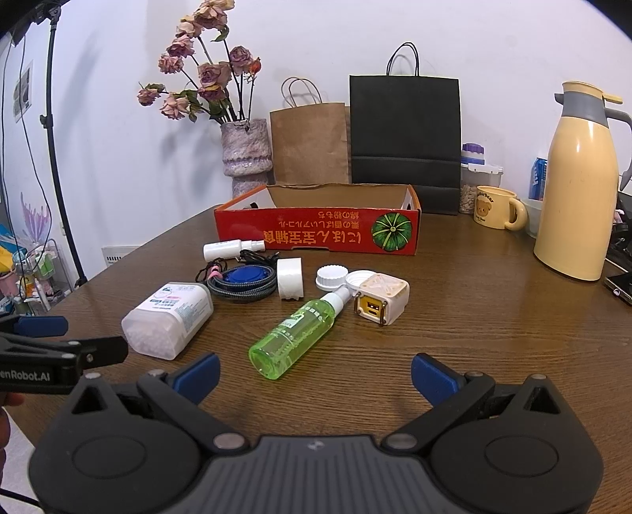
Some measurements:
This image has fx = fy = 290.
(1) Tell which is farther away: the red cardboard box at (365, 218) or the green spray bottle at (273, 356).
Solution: the red cardboard box
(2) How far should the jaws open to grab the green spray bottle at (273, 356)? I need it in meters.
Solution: about 0.032 m
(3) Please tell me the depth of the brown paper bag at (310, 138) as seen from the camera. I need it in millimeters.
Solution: about 677 mm
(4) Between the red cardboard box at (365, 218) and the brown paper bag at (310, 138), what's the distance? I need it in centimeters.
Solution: about 39.2 cm
